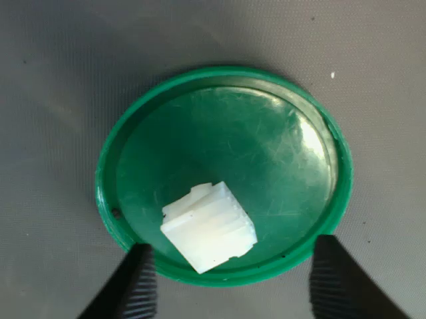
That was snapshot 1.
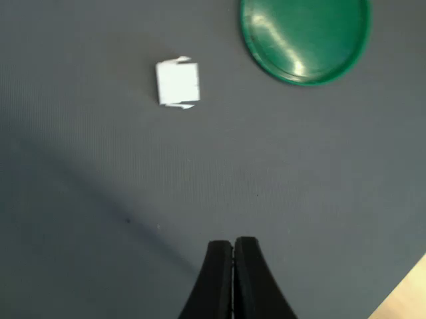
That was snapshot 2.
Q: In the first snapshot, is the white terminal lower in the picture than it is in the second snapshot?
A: Yes
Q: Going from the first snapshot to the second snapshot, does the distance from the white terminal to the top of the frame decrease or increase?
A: Decrease
